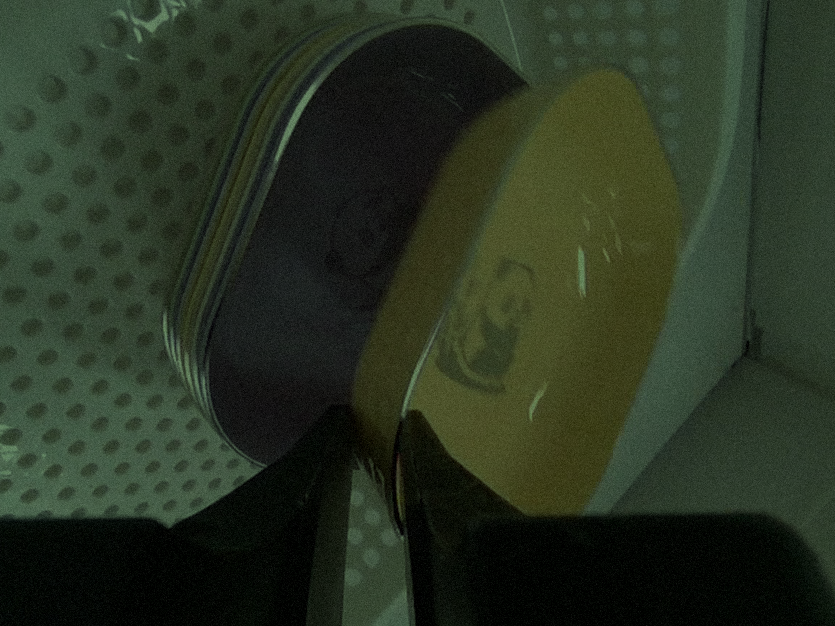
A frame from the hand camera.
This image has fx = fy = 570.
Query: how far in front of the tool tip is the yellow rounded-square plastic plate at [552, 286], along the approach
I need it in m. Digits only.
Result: 0.067
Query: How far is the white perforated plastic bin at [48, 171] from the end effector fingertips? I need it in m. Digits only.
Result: 0.118
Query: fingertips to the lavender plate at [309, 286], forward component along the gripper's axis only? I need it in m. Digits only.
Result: 0.060
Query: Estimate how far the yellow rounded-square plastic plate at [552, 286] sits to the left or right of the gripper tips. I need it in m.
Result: right by 0.063
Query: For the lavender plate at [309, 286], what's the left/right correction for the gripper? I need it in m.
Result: left by 0.025
